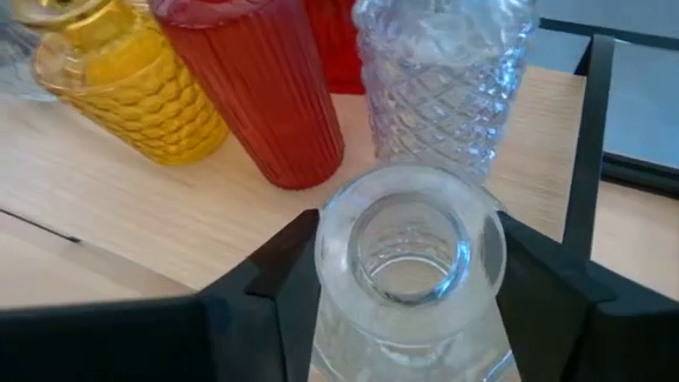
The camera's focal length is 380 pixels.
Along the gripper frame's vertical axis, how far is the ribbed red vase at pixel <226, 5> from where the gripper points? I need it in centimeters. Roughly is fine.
up: 6
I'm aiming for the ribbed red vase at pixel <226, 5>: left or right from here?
left
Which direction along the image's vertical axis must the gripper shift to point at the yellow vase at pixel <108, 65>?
up
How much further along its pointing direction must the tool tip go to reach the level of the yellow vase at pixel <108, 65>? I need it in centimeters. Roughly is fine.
7
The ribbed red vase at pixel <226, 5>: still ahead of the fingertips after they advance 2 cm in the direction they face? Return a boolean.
true
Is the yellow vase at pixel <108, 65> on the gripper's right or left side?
left
